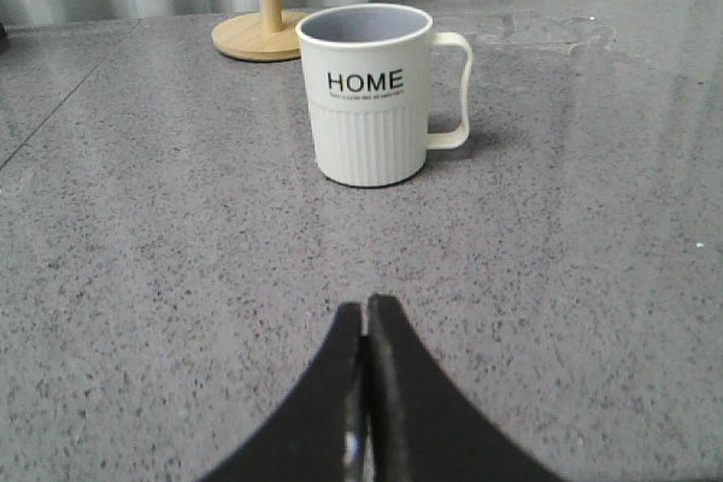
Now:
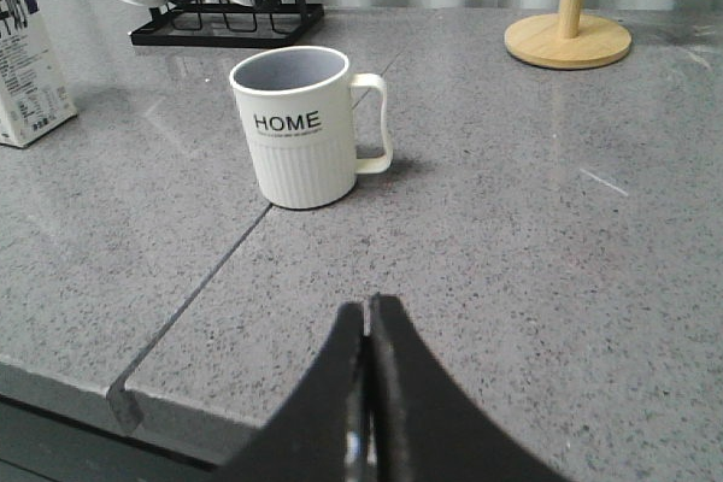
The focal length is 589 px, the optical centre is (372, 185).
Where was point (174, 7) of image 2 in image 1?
out of view
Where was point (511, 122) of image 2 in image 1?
[224, 115]
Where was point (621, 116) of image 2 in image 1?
hidden
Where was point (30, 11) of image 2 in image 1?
out of view
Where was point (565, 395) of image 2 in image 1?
[286, 367]
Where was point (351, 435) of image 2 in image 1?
on the gripper
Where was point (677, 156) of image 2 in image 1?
hidden
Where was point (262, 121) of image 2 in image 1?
out of view
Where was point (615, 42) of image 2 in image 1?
hidden
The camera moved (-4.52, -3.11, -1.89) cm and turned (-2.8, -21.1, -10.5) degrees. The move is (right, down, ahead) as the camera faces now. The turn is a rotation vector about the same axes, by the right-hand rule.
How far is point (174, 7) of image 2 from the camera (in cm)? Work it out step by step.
Match in image 1: out of view, so can't triangulate
Depth: about 82.4 cm
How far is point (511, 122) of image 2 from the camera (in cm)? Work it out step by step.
Match in image 1: (224, 115)
Lens distortion: small
Without the rotation = (224, 115) rotated by (2.8, 21.1, 10.5) degrees = (461, 81)
Disparity in x = 461 - 511 = -50 px
Pixels from centre = 461 - 372 = 89 px
Depth = (focal length * move right - pixels from centre * move ahead) / disparity = (589 * (-4.52) - 89 * (-1.89)) / (-50) = (-2662.28 - (-168.21)) / (-50) = -2494.07 / (-50) = 49.9 cm
